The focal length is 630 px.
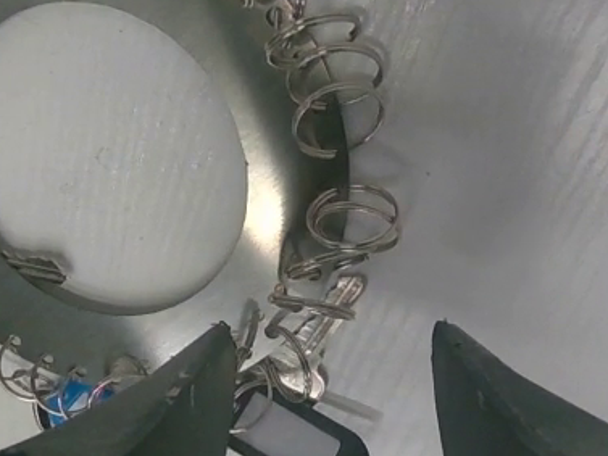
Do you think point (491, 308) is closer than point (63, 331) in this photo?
Yes

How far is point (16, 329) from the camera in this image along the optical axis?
0.206 meters

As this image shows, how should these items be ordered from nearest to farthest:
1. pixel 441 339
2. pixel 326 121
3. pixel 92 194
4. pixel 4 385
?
pixel 441 339, pixel 326 121, pixel 92 194, pixel 4 385

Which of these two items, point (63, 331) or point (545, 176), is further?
point (63, 331)

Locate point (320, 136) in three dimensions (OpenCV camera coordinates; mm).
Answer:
(4, -23, 161)

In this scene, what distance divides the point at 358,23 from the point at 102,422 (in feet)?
0.344

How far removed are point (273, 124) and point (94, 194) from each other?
0.058 metres

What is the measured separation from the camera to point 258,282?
180 millimetres

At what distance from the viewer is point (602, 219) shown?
0.151m

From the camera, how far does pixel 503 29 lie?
0.467 ft

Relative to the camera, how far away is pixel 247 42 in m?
0.157

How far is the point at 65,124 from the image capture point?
0.177 metres

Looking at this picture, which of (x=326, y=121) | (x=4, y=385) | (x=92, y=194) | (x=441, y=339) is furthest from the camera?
(x=4, y=385)

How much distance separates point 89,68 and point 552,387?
0.498 ft

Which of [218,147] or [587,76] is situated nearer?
[587,76]

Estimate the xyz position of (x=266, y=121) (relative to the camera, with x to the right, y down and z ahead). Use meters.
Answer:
(-0.009, -0.027, 0.163)

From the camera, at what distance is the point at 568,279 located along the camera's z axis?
15.8 cm

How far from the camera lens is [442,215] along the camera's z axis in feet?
0.526

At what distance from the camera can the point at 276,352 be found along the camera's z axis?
0.187m

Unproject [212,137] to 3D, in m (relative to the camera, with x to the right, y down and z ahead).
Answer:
(-0.024, -0.023, 0.168)

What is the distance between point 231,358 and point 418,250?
0.059 metres

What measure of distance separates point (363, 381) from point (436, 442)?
0.097ft

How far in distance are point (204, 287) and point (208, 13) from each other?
75 millimetres
